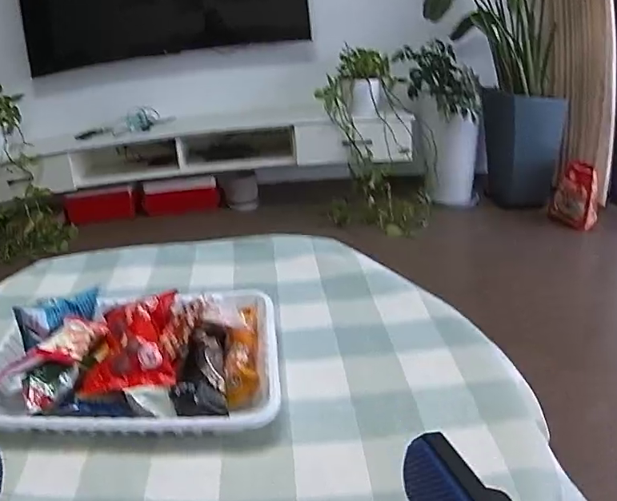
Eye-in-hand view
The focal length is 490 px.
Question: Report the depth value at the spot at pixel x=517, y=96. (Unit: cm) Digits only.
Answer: 194.6

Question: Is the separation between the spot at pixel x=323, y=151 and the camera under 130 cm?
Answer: nope

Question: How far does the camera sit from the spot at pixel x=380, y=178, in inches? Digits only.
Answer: 84.6

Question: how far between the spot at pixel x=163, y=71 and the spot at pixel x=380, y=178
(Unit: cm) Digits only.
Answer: 117.3

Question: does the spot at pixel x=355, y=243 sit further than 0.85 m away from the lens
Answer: yep

